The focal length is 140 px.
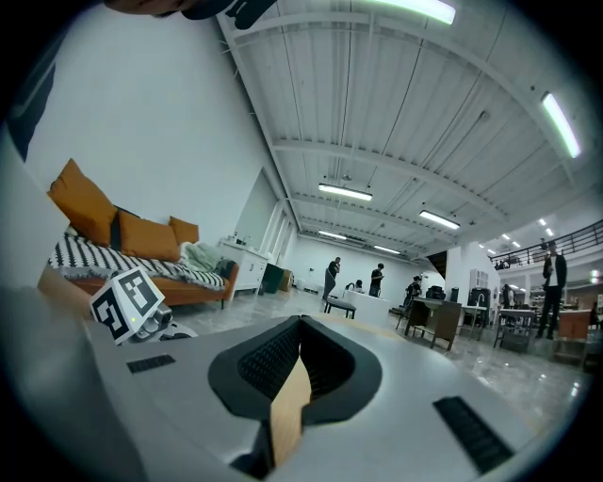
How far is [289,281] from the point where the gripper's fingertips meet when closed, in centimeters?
448.1

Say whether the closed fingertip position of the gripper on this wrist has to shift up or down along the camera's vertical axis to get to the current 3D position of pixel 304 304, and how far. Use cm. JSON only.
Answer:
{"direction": "down", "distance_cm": 131.5}

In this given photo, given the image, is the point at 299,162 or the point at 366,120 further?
the point at 299,162

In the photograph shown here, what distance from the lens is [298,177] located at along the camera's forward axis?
331.8cm

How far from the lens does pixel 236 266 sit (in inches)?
57.79

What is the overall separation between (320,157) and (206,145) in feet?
6.630

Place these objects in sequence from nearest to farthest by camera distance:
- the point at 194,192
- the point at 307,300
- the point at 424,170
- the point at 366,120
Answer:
the point at 194,192 < the point at 366,120 < the point at 424,170 < the point at 307,300

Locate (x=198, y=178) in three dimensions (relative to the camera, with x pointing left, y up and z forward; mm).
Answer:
(1197, 790, 1360)

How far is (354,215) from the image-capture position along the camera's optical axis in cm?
405.7

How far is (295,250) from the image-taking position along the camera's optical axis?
189.74 inches

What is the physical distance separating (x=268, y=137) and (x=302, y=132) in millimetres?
599

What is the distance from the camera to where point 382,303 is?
8.442 ft

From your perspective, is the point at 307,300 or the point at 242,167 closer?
the point at 242,167

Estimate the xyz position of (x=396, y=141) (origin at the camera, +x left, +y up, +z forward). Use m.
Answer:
(-1.459, 1.599, 1.647)

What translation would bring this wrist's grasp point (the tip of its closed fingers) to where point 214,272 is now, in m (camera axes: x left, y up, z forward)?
(0.897, -0.226, 1.238)

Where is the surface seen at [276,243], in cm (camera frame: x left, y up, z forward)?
(75.4, 7.7, 436.4)

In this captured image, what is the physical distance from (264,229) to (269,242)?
0.409 m

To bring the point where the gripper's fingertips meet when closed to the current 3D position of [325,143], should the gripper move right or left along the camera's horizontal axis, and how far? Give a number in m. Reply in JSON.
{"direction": "right", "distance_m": 0.437}

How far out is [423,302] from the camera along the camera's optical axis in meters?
2.015

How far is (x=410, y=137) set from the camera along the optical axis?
1482 millimetres

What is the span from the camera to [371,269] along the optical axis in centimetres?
443.3

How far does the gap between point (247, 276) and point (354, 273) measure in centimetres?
353.0

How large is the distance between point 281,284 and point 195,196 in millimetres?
3512

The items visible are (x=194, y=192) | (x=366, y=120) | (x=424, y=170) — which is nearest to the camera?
(x=194, y=192)

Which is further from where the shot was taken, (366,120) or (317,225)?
(317,225)

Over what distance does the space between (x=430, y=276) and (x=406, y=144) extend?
15.423 ft

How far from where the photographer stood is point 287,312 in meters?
2.214
